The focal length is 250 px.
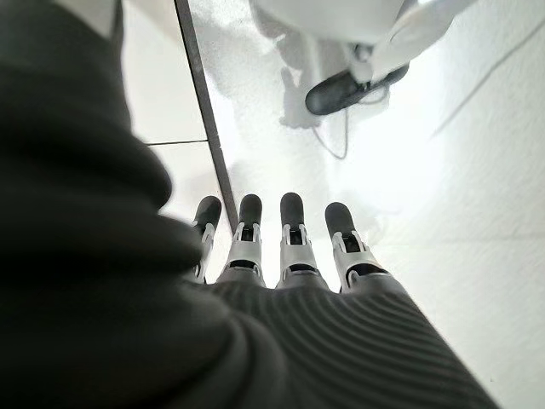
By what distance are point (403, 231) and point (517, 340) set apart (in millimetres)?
307

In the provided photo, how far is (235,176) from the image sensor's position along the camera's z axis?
0.64 metres

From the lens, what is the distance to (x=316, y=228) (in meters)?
0.59

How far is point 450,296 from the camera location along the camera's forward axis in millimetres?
512

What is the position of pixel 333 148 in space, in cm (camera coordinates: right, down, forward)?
(17.3, -12.1, 53.2)

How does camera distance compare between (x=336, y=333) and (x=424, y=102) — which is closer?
(x=336, y=333)

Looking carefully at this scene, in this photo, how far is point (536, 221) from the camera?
1.435 ft

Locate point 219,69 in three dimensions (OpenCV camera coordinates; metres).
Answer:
(-0.073, -0.318, 0.588)

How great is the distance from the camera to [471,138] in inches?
17.34

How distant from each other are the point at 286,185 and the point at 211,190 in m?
0.17

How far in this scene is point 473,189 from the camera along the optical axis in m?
0.46

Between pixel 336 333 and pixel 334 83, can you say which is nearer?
pixel 336 333

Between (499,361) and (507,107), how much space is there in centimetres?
49.9

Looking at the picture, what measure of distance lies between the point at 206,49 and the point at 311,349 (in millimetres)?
671

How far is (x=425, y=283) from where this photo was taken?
20.64 inches

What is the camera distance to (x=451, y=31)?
41.4 cm

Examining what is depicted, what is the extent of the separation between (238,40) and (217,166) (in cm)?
27.8

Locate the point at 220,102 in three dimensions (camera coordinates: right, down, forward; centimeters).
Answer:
(-7.1, -24.8, 60.5)

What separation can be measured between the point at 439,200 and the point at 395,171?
9.5cm

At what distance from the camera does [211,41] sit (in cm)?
58.0

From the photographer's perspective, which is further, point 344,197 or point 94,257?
point 344,197
